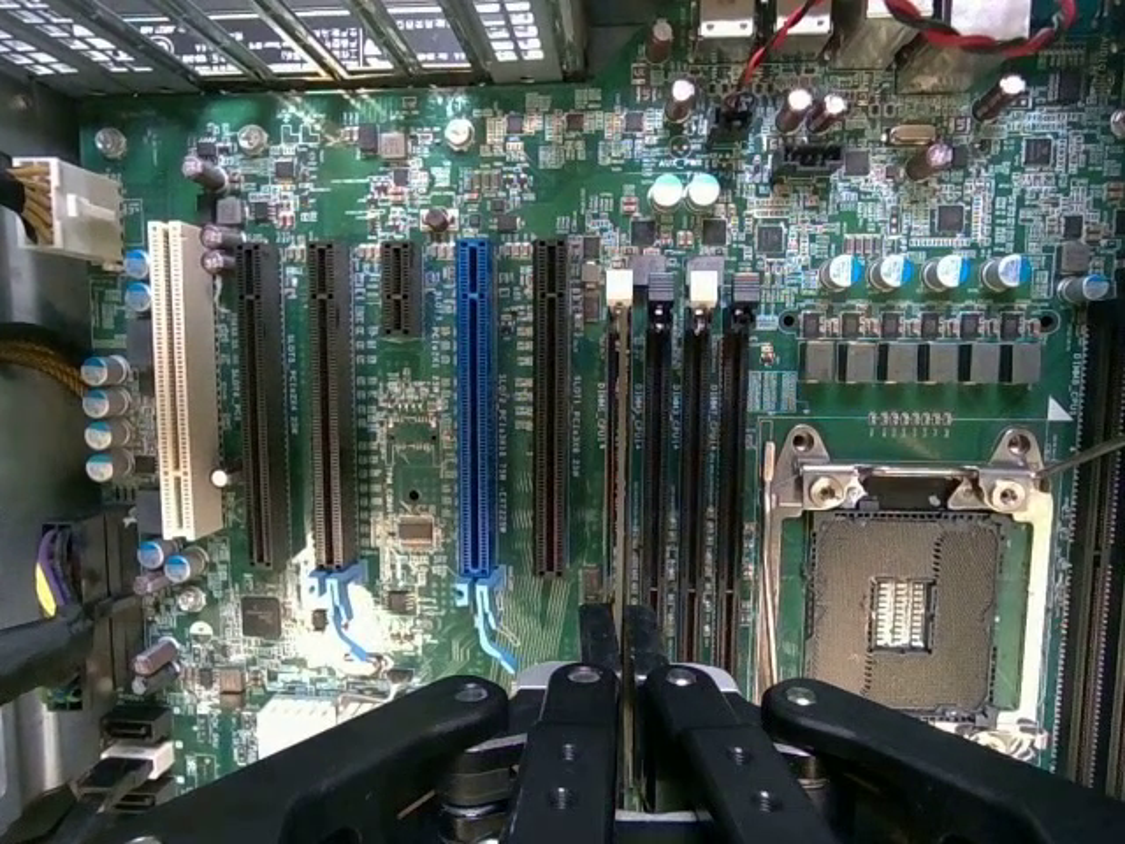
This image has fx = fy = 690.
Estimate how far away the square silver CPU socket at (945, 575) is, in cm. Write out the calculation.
Real span ≈ 7.5 cm
Edges: (766, 565), (1047, 582)
Span in the image = √((1047 − 766)² + (582 − 565)²) = 282 px
Depth = focal length × real span ÷ span in the image = 690 × 7.5 ÷ 282 = 18.4 cm
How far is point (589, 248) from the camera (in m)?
0.185
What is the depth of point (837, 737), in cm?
9.4
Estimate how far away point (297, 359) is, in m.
0.194
